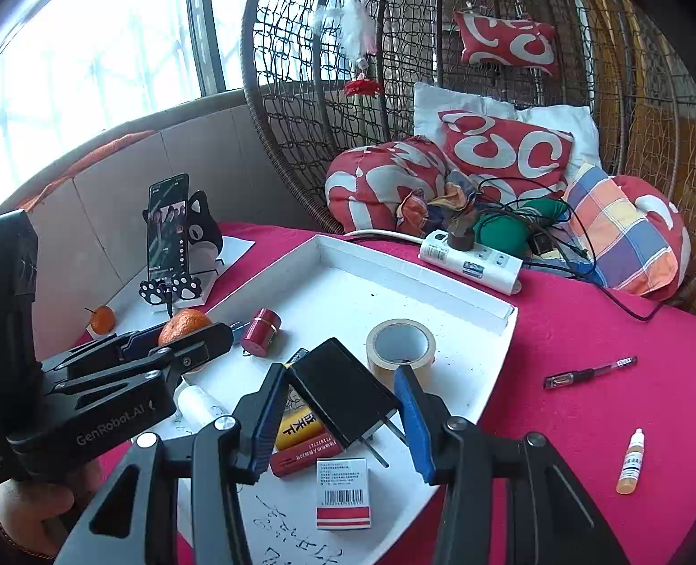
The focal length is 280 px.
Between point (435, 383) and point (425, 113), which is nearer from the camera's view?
point (435, 383)

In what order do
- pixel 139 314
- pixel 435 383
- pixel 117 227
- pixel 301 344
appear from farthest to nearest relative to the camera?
pixel 117 227, pixel 139 314, pixel 301 344, pixel 435 383

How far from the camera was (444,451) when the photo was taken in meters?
0.067

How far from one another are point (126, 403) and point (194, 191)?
0.545 metres

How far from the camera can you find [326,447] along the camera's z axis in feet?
0.566

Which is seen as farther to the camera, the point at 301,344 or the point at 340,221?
the point at 340,221

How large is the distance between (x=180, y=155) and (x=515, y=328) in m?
0.623

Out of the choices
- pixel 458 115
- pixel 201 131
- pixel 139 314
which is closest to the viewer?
pixel 139 314

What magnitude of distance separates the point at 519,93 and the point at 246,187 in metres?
0.874

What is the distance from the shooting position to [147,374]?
8.7 centimetres

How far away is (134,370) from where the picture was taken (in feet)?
0.301

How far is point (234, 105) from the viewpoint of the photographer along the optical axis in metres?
0.536

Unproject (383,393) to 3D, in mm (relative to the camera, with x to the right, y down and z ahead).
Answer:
(14, 43, 101)

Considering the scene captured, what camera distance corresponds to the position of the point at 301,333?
0.907 ft

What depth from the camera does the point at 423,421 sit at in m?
0.076

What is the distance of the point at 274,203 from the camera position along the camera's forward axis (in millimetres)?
727

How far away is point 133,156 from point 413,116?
2.314 ft

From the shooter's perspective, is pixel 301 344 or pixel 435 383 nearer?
pixel 435 383

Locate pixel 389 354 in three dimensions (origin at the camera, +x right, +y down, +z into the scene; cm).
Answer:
(3.1, 5.4, 20.3)

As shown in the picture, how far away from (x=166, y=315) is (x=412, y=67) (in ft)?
2.911

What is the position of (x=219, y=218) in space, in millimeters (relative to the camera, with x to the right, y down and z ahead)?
(-290, -150, 575)

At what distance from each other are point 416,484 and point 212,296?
1.066 ft

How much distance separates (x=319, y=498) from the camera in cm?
12.8
